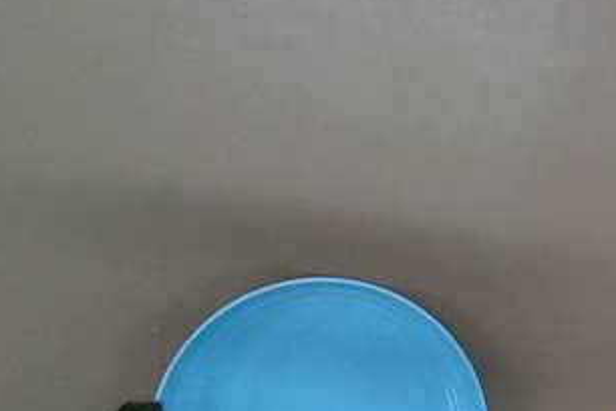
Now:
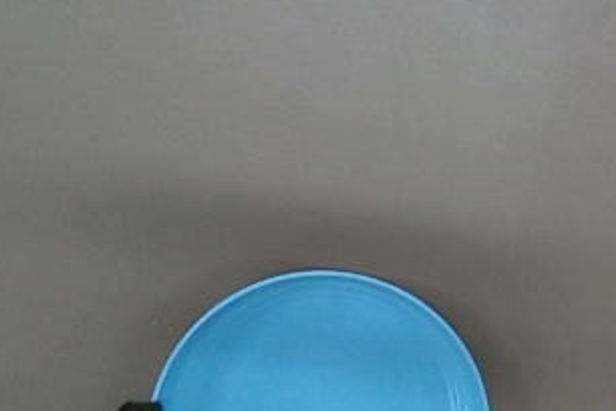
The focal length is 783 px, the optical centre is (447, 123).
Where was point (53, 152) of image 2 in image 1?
[55, 158]
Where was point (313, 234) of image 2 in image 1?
[313, 240]
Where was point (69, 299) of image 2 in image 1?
[71, 304]
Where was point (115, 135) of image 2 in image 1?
[117, 142]
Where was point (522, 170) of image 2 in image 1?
[521, 177]
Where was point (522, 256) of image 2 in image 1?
[521, 263]
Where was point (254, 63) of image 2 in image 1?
[255, 70]
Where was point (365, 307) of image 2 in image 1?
[365, 313]
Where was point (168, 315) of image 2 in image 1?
[169, 320]
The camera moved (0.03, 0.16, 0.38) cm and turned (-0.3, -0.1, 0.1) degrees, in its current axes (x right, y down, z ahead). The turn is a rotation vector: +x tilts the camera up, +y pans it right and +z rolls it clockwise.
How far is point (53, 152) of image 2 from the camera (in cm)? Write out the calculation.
In image 1: (55, 158)
Lens distortion: small
With the camera's turn undone = (55, 158) rotated by (0.3, 0.1, -0.1) degrees = (57, 155)
Disparity in x = 57 - 53 = 4 px, too small to triangulate
Estimated depth ≈ 45.5 cm
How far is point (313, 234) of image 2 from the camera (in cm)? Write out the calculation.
In image 1: (313, 240)
Lens distortion: small
With the camera's turn undone = (313, 240) rotated by (0.3, 0.1, -0.1) degrees = (315, 236)
Disparity in x = 315 - 313 = 2 px, too small to triangulate
Estimated depth ≈ 47.0 cm
